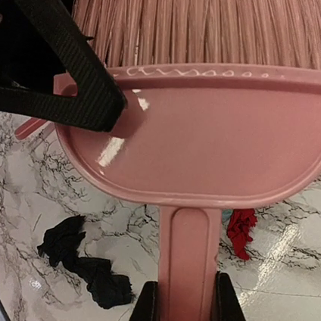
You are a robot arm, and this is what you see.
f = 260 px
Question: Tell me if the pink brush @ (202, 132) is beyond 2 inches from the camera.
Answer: Yes

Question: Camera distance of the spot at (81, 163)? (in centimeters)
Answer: 10.0 centimeters

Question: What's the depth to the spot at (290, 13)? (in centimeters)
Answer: 8.6 centimeters

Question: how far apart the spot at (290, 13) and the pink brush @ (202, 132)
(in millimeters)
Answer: 63 millimeters

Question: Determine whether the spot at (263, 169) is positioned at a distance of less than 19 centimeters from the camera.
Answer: Yes

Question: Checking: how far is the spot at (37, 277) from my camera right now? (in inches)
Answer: 11.6 inches

